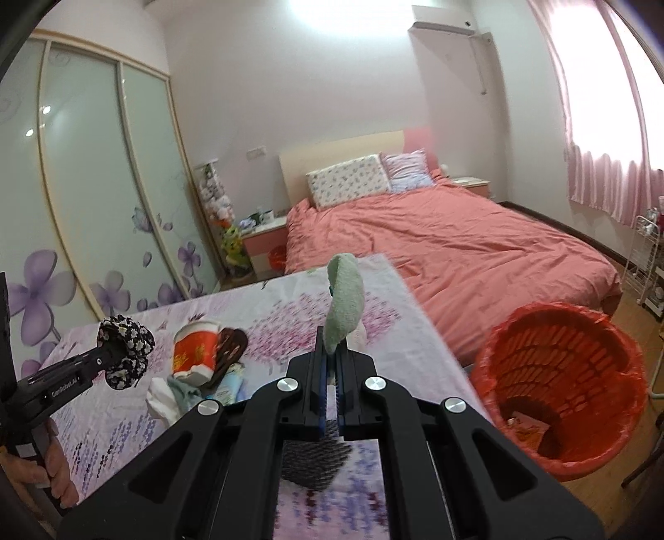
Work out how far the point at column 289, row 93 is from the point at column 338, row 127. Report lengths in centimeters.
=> ~57.2 cm
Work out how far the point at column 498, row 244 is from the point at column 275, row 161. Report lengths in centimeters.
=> ~196.1 cm
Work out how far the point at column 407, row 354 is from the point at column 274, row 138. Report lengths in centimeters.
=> ~230.2 cm
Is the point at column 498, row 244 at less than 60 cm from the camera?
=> no
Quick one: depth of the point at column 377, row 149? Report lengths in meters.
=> ~2.151 m
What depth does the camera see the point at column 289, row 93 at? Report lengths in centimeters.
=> ~191.8 cm
